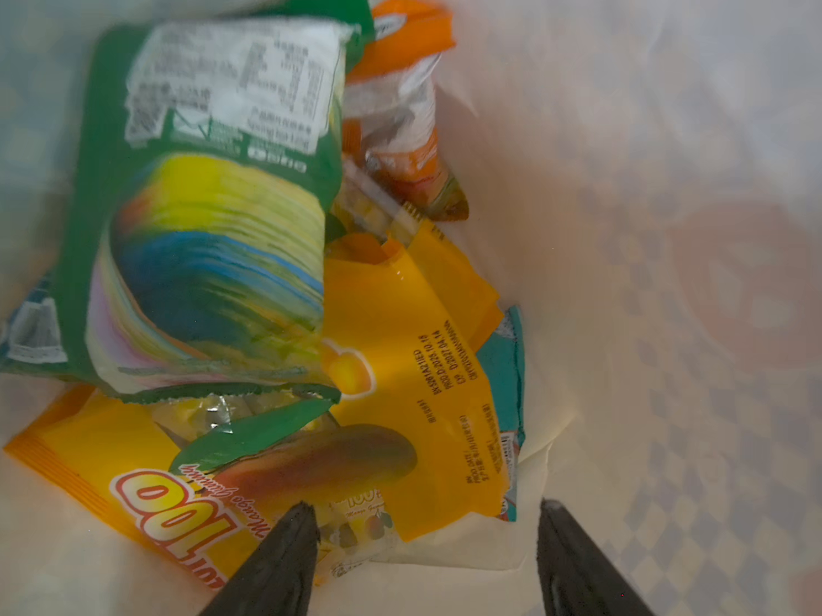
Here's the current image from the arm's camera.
In image terms, which way, right or left, should the gripper shift to go from the glossy yellow-orange mango packet at (403, 367) over to the crinkly green packet at (207, 229)? left
If motion from the glossy yellow-orange mango packet at (403, 367)'s position to the crinkly green packet at (207, 229)'s position continued one more equal step, would it end up to the right or left of the crinkly green packet at (207, 229)? left
If the camera may only move in a straight line, which of the glossy yellow-orange mango packet at (403, 367) or the crinkly green packet at (207, 229) is the shorter trip to bump? the crinkly green packet
In pixel coordinates with the origin at the top-left and y increasing downward, which has the smaller y value: the glossy yellow-orange mango packet at (403, 367) or the crinkly green packet at (207, 229)? the crinkly green packet
